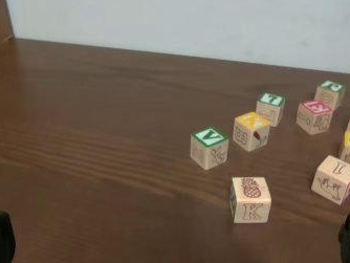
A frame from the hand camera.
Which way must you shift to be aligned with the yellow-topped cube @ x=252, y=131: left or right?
Right.
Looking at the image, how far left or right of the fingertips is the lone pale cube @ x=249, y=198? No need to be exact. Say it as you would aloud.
Right by six centimetres.
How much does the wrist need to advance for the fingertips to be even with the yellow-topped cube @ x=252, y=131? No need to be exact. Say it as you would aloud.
Twenty-six centimetres.
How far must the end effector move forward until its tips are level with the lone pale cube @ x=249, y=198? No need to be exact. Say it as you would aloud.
Sixteen centimetres.
